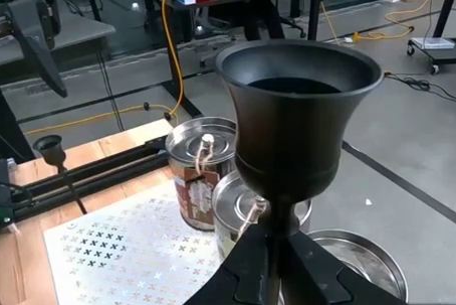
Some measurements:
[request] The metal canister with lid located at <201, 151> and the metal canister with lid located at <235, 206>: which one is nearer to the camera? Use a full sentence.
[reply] Depth-wise, of the metal canister with lid located at <201, 151> and the metal canister with lid located at <235, 206>, the nearer is the metal canister with lid located at <235, 206>.
